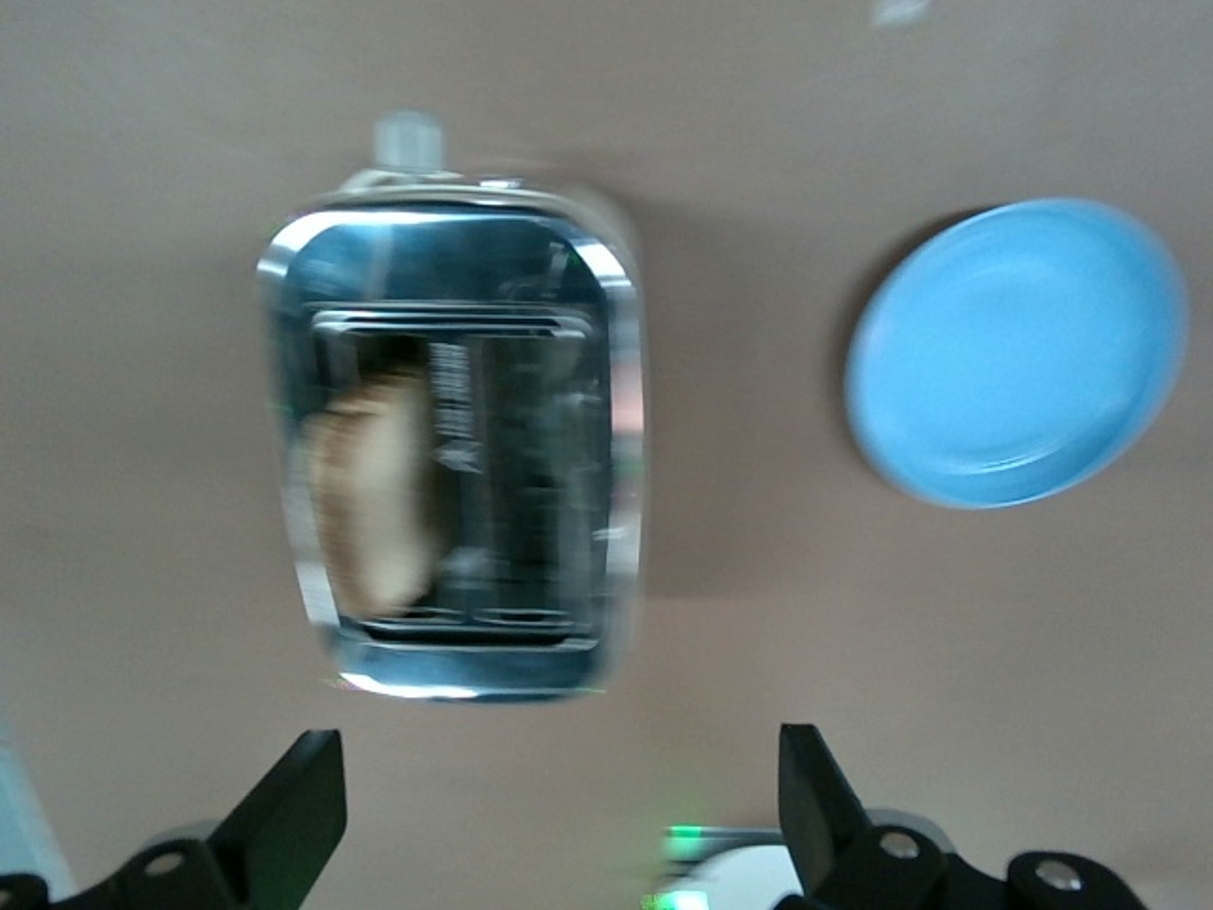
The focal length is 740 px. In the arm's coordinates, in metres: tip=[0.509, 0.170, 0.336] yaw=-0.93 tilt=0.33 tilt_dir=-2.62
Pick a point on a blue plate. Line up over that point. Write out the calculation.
Blue plate: at (1016, 351)
Where the gripper would land: (603, 448)
Gap right in the image ≈ 0.260 m
Gap up in the image ≈ -0.006 m (measured in the arm's xy plane; from this camera angle, the point appears above the landing spot)
Image right, in the arm's axes = (cos(yaw), sin(yaw)) = (cos(-0.93), sin(-0.93)) = (0.598, -0.802)
Image up, in the arm's axes = (-sin(yaw), cos(yaw)) = (0.802, 0.598)
Move = gap right · image right + gap up · image up = 0.260 · (0.598, -0.802) + (-0.006) · (0.802, 0.598) = (0.151, -0.212) m
Goal = tip + move = (0.509, 0.170) + (0.151, -0.212) = (0.660, -0.042) m
Length of the move = √(0.151² + (-0.212)²) = 0.260 m
Lined up already (within 0.02 m)? 0.260 ≥ 0.02, so no
